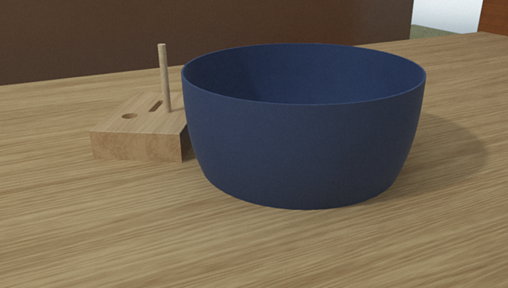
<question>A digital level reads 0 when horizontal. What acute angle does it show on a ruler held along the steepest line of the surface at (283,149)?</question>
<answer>87°</answer>
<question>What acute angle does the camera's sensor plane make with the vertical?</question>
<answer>24°</answer>
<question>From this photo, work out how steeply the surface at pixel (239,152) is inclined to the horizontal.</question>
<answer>84°</answer>
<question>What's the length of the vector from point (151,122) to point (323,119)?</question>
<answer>0.189 m</answer>
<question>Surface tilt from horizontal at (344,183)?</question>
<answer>78°</answer>
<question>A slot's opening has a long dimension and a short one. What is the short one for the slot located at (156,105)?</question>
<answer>0.007 m</answer>
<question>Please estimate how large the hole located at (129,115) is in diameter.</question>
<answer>0.015 m</answer>
